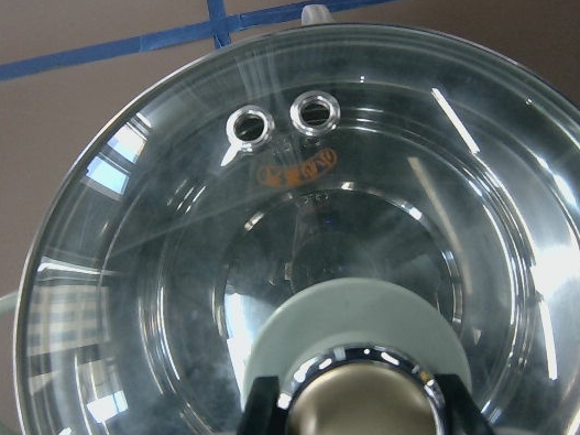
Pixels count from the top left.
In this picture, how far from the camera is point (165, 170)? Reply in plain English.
From the viewpoint of this photo, point (165, 170) is 20.4 centimetres away.
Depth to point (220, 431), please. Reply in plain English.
Judging by eye, point (220, 431) is 22.4 centimetres from the camera.
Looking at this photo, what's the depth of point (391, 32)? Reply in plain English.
The estimated depth of point (391, 32) from the camera is 17.7 centimetres.
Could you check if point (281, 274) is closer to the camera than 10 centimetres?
no
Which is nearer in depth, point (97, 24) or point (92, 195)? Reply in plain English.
Measured from the camera, the closer of point (97, 24) and point (92, 195) is point (92, 195).
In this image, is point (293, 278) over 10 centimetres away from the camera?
yes
